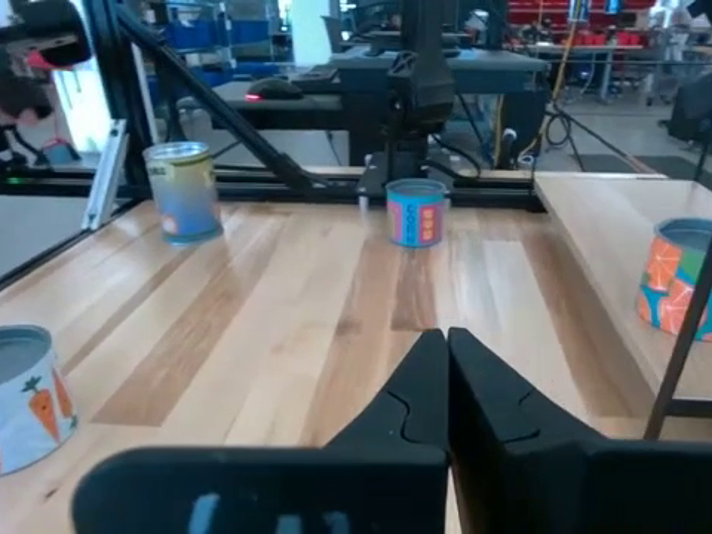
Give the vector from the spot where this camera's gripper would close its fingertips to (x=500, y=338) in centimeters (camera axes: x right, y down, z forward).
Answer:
(9.8, 3.9, 27.1)

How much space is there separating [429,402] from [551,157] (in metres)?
3.906

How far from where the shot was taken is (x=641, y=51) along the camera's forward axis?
3781 millimetres

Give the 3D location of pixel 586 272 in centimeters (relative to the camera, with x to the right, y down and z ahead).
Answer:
(19.3, 0.4, 38.8)

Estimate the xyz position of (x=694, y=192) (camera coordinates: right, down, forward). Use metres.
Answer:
(0.406, -0.090, 0.544)

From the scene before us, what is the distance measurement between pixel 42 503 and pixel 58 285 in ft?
0.891

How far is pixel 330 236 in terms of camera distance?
573 mm

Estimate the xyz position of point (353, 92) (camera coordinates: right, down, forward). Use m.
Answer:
(-0.003, -0.386, 1.070)

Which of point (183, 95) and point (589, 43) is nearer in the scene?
point (183, 95)

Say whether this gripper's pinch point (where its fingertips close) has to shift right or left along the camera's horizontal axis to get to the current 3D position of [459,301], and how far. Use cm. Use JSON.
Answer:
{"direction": "right", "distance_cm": 7.6}

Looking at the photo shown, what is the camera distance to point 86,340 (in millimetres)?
403

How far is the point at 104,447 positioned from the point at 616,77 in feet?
15.357

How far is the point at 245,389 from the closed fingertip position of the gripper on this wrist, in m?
0.260

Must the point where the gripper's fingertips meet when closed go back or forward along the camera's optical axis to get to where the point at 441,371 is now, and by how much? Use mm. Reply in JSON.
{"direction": "back", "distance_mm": 28}

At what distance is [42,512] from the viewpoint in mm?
264

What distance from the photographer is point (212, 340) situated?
0.395 meters

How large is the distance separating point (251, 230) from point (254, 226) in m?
0.016

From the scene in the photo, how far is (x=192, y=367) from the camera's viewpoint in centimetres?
36.6

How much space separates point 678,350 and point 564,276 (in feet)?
0.763

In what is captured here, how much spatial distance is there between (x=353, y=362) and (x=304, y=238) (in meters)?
0.241

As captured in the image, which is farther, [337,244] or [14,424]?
[337,244]

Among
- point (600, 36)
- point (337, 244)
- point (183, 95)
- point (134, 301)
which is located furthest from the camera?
point (600, 36)

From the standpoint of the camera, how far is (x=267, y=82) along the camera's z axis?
1127 millimetres

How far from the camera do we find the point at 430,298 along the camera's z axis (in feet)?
1.434

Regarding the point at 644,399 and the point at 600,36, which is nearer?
the point at 644,399

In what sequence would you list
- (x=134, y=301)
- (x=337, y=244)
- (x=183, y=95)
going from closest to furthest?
(x=134, y=301)
(x=337, y=244)
(x=183, y=95)

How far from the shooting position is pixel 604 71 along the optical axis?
12.881 ft
